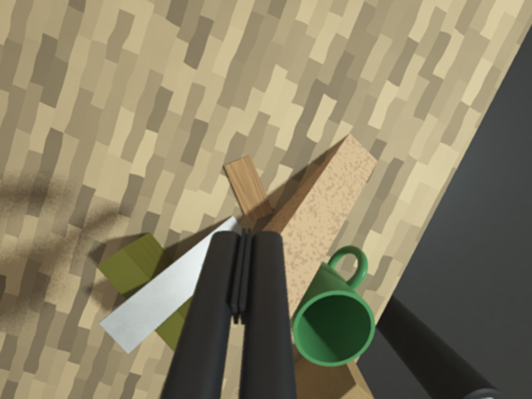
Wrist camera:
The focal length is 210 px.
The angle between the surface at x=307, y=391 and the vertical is 0°.
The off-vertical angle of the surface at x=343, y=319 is 3°.
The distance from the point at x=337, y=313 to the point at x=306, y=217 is 134 mm.
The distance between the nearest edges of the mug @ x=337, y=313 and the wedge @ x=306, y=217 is 4 mm.
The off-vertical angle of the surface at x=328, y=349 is 0°.
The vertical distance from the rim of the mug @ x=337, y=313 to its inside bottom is 87 mm.
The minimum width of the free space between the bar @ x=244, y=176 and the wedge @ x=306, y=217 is 6 mm.
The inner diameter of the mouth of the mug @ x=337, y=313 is 71 mm.
